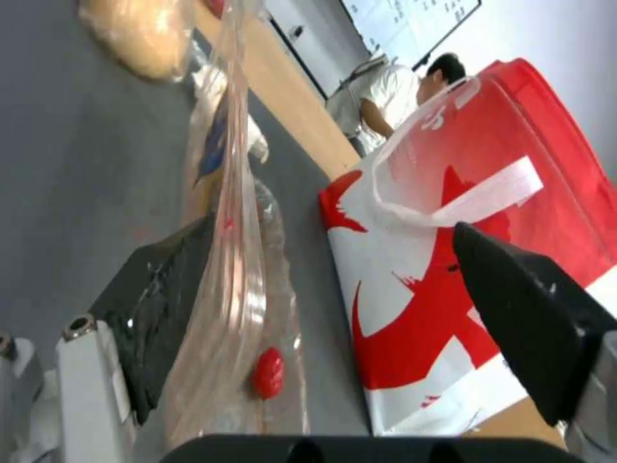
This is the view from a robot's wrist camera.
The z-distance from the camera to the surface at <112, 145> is 22 cm.
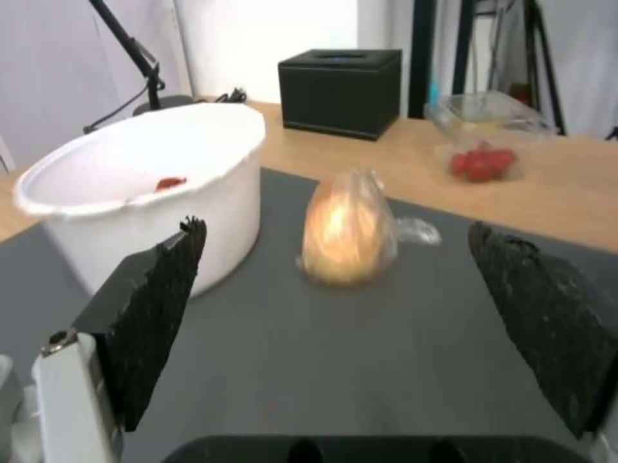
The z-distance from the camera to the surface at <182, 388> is 24 cm.
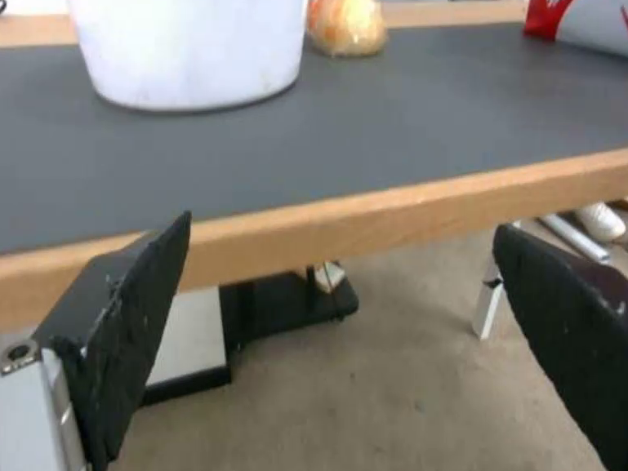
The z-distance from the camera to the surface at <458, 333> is 130 cm.
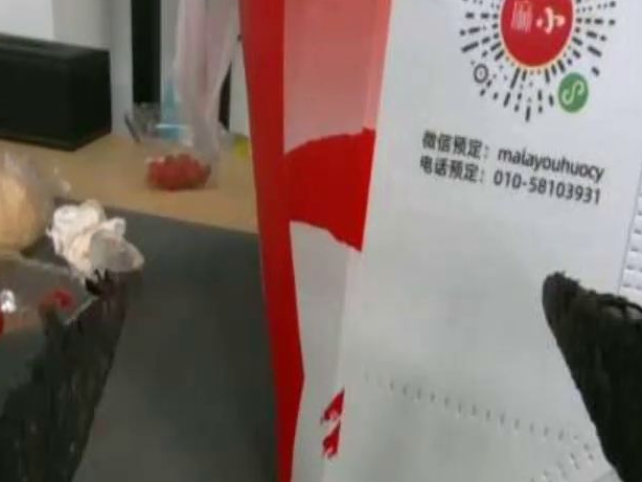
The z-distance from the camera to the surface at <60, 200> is 56 cm.
